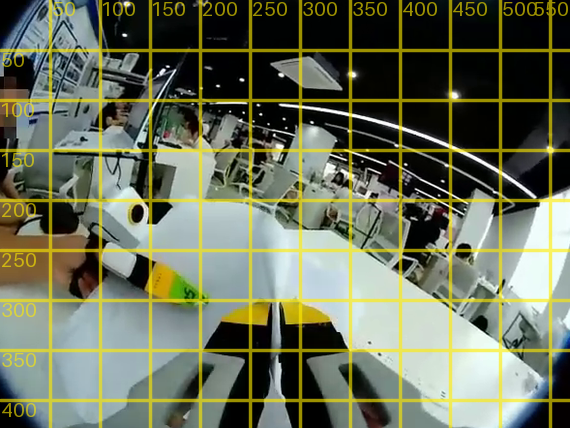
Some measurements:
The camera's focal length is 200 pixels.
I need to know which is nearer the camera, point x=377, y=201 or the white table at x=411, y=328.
white table at x=411, y=328
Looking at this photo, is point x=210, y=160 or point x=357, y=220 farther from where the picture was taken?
point x=357, y=220
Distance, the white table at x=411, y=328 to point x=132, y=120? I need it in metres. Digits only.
1.08
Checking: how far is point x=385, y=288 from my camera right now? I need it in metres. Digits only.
0.61
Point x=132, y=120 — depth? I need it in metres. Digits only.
0.50
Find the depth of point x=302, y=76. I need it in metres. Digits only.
2.88
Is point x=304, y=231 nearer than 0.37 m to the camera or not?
no
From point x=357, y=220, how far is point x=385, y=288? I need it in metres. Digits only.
3.09
